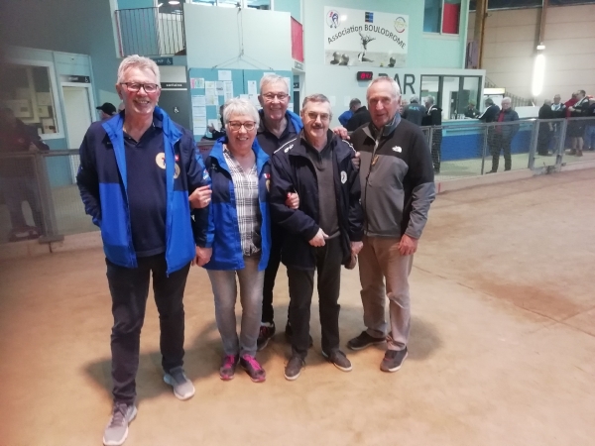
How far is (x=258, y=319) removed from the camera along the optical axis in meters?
2.49

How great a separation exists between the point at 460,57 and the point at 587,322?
1078 centimetres

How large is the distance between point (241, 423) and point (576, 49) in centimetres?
1750

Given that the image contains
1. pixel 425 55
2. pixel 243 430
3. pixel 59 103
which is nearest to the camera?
pixel 243 430

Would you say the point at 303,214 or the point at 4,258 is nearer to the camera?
the point at 4,258

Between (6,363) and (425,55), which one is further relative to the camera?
(425,55)

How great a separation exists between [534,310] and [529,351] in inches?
24.5

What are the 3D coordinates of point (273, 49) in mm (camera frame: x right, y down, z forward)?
(-441, -3159, 7988)

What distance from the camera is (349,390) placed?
94.5 inches

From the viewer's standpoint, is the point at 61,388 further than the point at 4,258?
Yes

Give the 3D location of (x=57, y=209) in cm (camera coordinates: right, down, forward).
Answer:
(-255, -14, 467)

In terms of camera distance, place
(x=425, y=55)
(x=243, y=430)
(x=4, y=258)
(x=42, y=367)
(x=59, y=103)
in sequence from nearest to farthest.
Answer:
(x=4, y=258) < (x=243, y=430) < (x=42, y=367) < (x=59, y=103) < (x=425, y=55)

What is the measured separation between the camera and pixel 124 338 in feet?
6.95

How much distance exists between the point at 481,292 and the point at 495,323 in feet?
1.75

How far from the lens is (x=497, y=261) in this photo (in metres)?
4.28

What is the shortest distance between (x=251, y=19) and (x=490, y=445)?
7.51 m

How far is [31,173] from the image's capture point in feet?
14.4

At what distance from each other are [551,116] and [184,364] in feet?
37.3

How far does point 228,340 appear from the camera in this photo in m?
2.56

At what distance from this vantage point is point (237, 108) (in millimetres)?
2186

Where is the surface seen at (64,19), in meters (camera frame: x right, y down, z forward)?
(-0.38, -0.33, 0.72)

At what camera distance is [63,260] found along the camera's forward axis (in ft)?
14.6

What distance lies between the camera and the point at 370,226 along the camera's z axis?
2.48 meters
